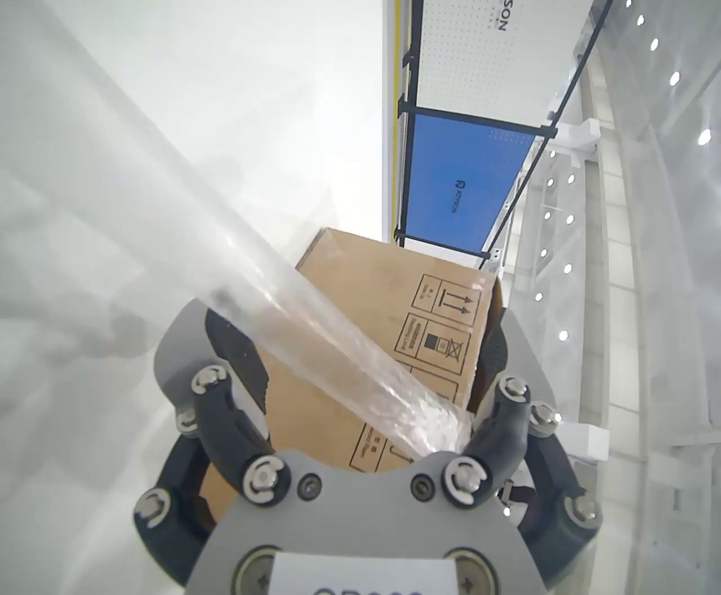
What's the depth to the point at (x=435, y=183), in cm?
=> 265
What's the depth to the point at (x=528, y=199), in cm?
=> 1039
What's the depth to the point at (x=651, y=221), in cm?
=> 753
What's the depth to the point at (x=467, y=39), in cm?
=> 161
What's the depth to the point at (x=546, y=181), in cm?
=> 1058
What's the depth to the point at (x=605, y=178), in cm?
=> 894
